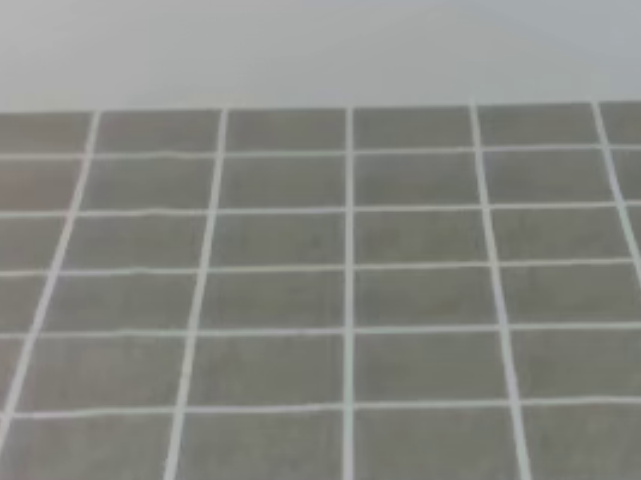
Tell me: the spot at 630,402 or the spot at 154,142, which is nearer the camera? the spot at 630,402
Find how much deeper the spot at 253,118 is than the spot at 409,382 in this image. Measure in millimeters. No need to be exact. about 147 mm
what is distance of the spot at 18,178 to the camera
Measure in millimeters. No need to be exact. about 532 mm
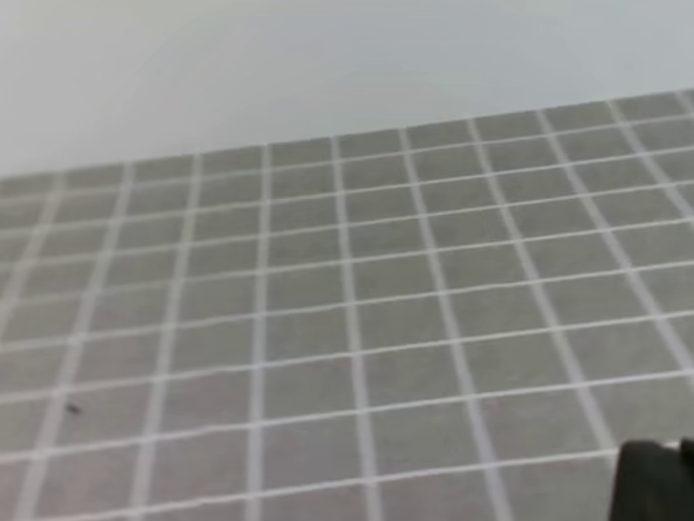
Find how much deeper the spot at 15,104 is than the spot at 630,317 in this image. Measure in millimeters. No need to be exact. about 150 mm
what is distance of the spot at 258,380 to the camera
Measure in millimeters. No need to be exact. about 381 mm
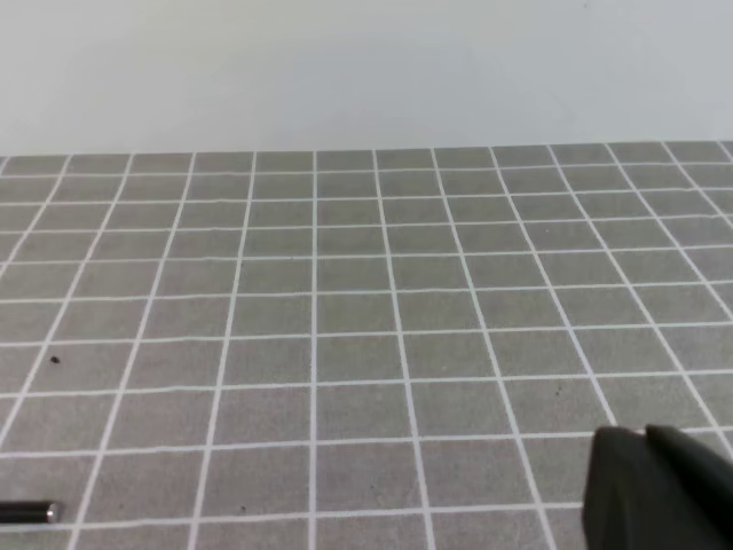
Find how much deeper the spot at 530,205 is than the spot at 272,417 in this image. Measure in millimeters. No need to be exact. about 172 mm
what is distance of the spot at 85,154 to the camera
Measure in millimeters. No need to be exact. about 552 mm
